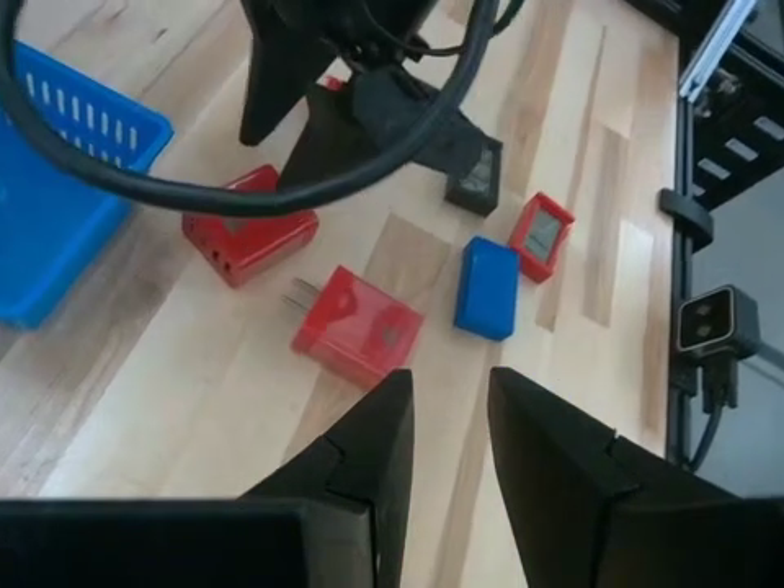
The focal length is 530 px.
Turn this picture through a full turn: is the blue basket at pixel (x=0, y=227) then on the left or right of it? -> left
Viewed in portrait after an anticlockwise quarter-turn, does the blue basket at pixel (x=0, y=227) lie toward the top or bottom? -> bottom
